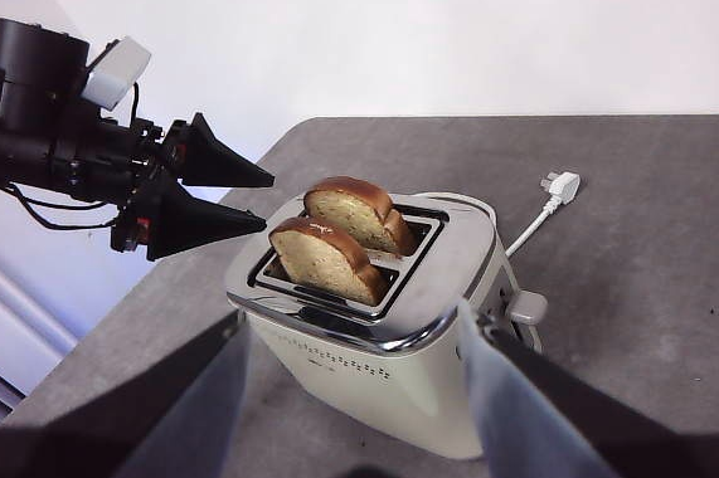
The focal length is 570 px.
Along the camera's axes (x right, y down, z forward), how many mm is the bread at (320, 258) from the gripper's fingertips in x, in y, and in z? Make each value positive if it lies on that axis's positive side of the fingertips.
-30, 11, 321

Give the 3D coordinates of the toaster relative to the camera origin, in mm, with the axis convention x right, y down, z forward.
18, 109, 411

